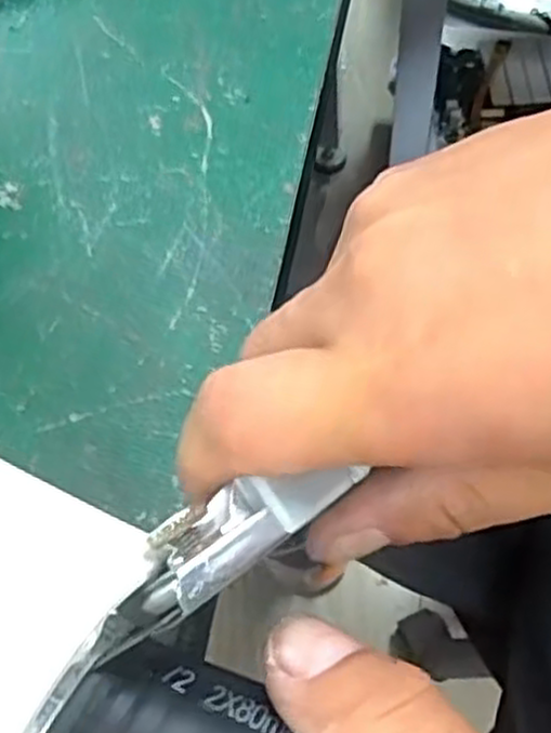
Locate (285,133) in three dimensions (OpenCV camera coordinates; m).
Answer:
(0.004, -0.079, 0.268)

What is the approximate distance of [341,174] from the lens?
1264mm

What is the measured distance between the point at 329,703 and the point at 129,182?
0.585 feet

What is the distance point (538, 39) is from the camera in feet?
3.354

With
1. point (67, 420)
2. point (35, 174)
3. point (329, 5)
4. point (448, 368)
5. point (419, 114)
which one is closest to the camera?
point (448, 368)

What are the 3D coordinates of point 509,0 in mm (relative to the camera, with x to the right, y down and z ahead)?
(430, -675, 1423)

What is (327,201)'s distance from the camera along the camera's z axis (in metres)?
1.267

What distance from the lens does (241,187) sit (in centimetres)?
26.1

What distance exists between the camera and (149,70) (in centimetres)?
28.6

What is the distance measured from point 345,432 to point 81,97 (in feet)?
0.632

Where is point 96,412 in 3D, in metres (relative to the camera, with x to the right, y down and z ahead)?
(-0.049, 0.011, 0.230)

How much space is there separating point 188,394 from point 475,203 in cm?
10.8

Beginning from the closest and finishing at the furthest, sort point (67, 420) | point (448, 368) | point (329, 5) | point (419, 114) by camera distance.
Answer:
point (448, 368)
point (67, 420)
point (329, 5)
point (419, 114)

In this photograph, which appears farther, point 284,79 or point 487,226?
point 284,79

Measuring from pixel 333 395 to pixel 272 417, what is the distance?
13mm

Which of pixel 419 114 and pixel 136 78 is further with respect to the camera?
pixel 419 114

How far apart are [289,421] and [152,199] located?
0.454 ft

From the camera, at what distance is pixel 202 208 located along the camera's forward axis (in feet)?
0.846

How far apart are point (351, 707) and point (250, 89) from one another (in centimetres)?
20.7

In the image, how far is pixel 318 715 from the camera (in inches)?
5.61

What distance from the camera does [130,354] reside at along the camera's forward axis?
237 millimetres

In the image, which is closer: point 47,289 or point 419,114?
point 47,289

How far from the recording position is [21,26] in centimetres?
30.3
